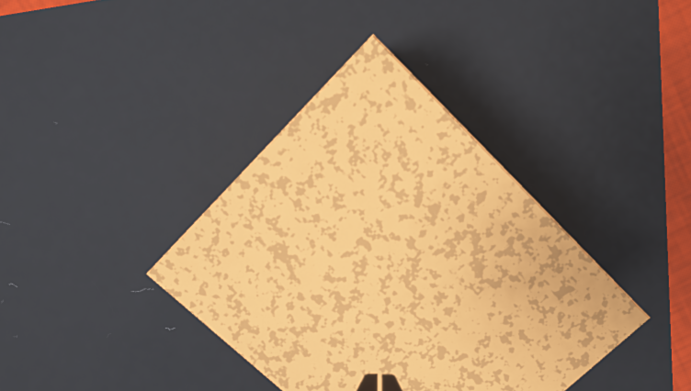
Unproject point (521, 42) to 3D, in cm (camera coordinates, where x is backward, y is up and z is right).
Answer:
(-20.3, 6.5, 7.4)

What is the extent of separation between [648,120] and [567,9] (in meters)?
0.060

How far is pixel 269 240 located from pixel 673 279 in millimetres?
188

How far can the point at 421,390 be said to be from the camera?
0.558 ft

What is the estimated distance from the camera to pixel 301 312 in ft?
0.543

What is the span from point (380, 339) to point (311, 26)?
0.421 feet

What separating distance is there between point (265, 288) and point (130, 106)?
0.353ft

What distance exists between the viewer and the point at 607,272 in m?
0.222

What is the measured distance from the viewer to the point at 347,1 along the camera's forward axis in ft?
0.661

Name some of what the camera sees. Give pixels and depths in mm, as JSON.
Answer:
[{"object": "box", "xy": [394, 259], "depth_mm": 161}]

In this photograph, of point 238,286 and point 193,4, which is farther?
point 193,4

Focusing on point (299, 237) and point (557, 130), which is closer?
point (299, 237)

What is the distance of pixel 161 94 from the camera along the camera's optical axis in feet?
0.695

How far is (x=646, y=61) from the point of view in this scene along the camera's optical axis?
202 millimetres

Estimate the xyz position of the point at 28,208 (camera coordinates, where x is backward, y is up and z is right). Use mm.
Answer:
(-224, -6, -142)

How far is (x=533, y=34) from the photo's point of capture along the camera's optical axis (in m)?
0.202

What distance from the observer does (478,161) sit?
0.503ft
